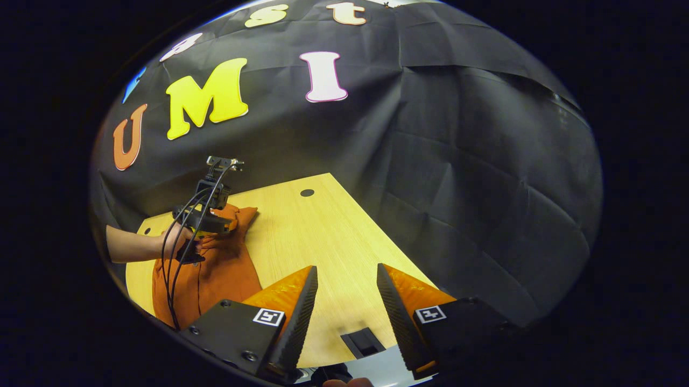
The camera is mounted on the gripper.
Looking at this photo, would you say the bare table near [323, 236] is nearer to the camera than the spot at pixel [371, 95]? (Y/N) -> Y
Looking at this photo, would you say the spot at pixel [299, 214] is nearer to the camera than the spot at pixel [386, 221]? (Y/N) -> Y
Looking at this photo, would you say the spot at pixel [435, 256] is nearer to the camera than the spot at pixel [408, 226]? (Y/N) -> Y
Looking at this photo, would you say the spot at pixel [228, 210] is nearer to the camera than the spot at pixel [351, 117]? (Y/N) -> Y
Distance, the spot at pixel [371, 95] to the bare table near [323, 236]? No need to be exact. -> 27 inches
